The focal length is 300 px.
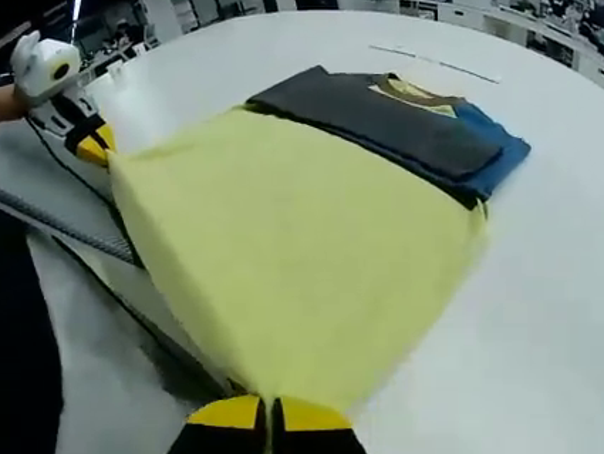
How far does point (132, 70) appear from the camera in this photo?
3.151ft

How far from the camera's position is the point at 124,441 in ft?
0.392

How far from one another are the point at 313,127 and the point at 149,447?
32.1 cm

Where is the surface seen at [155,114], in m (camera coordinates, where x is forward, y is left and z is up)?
(0.464, 0.253, 0.208)

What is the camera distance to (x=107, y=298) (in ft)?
0.642

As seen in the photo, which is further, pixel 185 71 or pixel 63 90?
pixel 185 71

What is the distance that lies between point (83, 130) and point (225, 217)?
0.230m

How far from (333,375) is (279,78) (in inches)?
18.28

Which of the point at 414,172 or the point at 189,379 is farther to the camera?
the point at 414,172

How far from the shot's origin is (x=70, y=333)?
174mm

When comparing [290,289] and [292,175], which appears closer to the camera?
[290,289]

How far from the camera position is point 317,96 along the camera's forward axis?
366 millimetres

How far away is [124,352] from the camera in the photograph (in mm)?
163

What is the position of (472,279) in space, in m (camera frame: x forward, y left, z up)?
(0.173, -0.113, -0.031)

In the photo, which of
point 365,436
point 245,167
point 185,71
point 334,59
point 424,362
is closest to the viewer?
point 365,436

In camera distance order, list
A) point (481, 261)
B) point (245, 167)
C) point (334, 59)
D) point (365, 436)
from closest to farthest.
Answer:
point (365, 436), point (481, 261), point (245, 167), point (334, 59)

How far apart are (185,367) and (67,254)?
0.202 m

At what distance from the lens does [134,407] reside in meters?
0.136

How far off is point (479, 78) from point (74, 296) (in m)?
0.644

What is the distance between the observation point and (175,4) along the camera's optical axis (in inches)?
166.20

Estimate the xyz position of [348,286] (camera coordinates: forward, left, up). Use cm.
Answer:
(16.5, -2.7, -3.3)

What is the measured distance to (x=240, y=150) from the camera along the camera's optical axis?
288 mm

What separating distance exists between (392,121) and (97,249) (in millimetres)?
306
